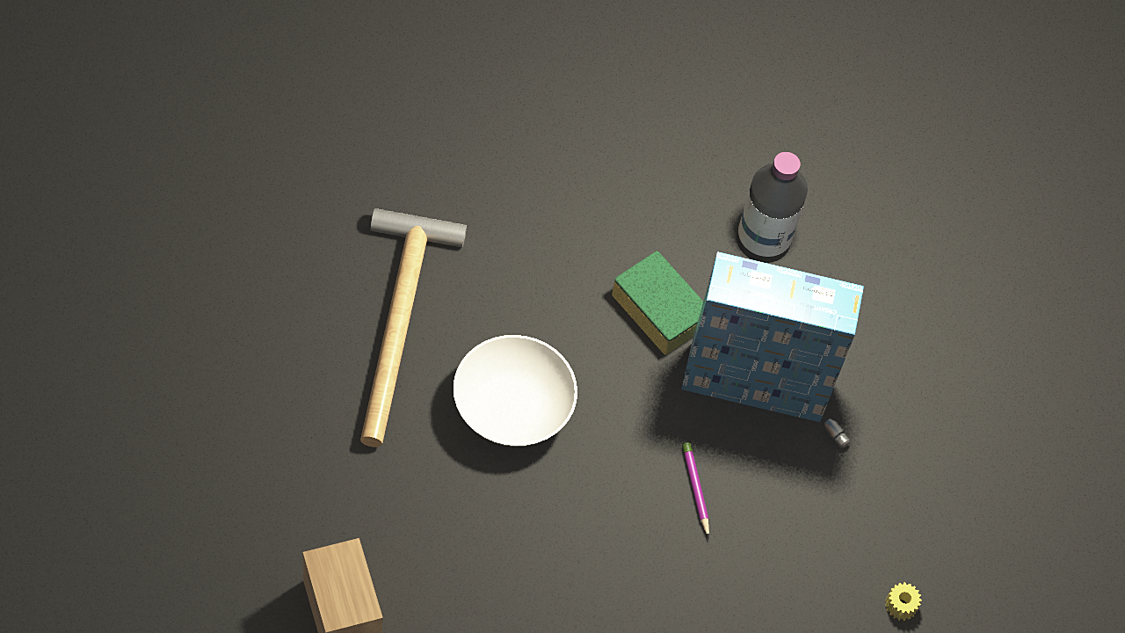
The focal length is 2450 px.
(1) How far from the camera would you say the box at column 772, row 337 is in m?
Solution: 2.68 meters
(2) The pen at column 696, row 486 — depth in m?
Solution: 2.75 meters
(3) Give me the range from the camera to the point at column 217, row 441. Report lengths in m.
Solution: 2.74 meters
(4) what's the real distance the pen at column 696, row 486 to the block at column 341, row 589
Report lengths in m.
Solution: 0.43 meters
(5) Could you tell me how far apart the gear at column 903, row 595 and the box at column 772, row 337 really are in m?
Solution: 0.32 meters
(6) What's the distance from my viewpoint to the point at column 115, row 564 in m?
Solution: 2.66 meters
(7) In the actual world, the point at column 274, row 460 is how far from the point at column 217, row 441 in m?
Solution: 0.07 meters
(8) What's the depth of the point at column 274, row 460 in this frame in m?
Solution: 2.73 meters
